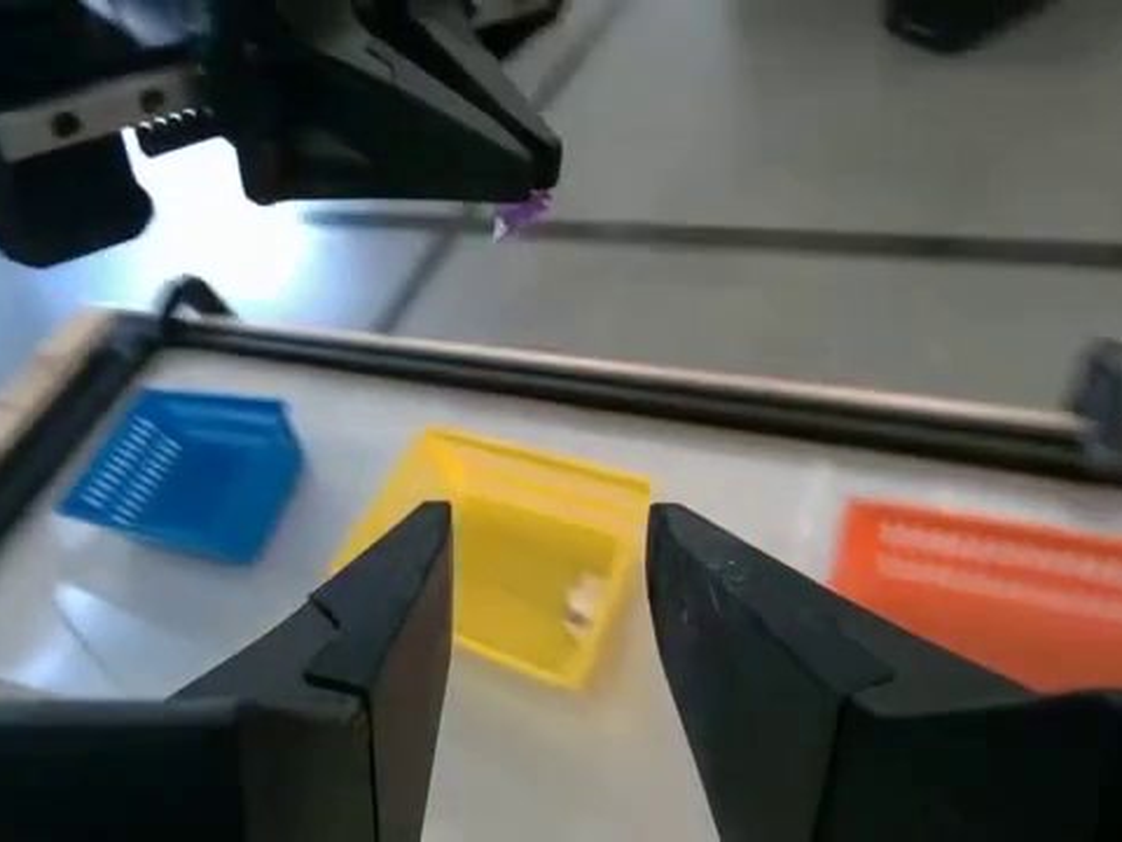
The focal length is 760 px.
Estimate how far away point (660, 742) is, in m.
0.362
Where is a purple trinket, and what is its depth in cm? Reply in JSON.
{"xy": [520, 216], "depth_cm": 18.1}
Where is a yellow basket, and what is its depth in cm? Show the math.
Pixel: (506, 557)
Endpoints: (458, 642), (537, 452)
Span in pixels = sqrt((537 - 458)**2 + (642 - 452)**2) = 206 px
True span ~ 11.5 cm
Distance from the camera = focal length * true span / span in pixels = 760 * 11.5 / 206 = 42.4 cm
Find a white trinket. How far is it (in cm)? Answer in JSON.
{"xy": [576, 602], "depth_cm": 40.7}
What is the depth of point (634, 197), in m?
2.061
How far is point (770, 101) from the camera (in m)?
2.142
